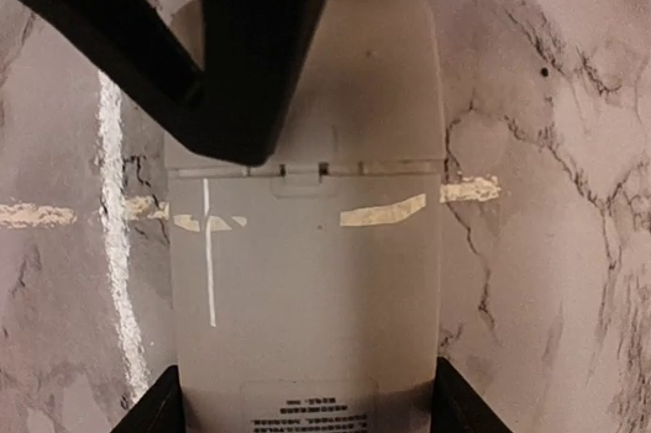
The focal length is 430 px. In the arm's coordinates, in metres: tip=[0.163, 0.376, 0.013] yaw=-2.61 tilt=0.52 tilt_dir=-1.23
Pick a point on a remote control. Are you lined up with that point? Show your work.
Remote control: at (308, 286)
Spot straight below the gripper: (307, 383)
Error right in the image ≈ -0.002 m
Error up in the image ≈ 0.029 m
Image right, in the arm's axes = (cos(yaw), sin(yaw)) = (cos(-2.61), sin(-2.61)) = (-0.862, -0.507)
Image up, in the arm's axes = (-sin(yaw), cos(yaw)) = (0.507, -0.862)
Move = error right × image right + error up × image up = -0.002 × (-0.862, -0.507) + 0.029 × (0.507, -0.862) = (0.016, -0.024) m
Goal = tip + move = (0.163, 0.376) + (0.016, -0.024) = (0.179, 0.352) m
Length of the move = √(0.016² + (-0.024)²) = 0.029 m
Lined up (within 0.02 m)? 0.029 ≥ 0.02, so no
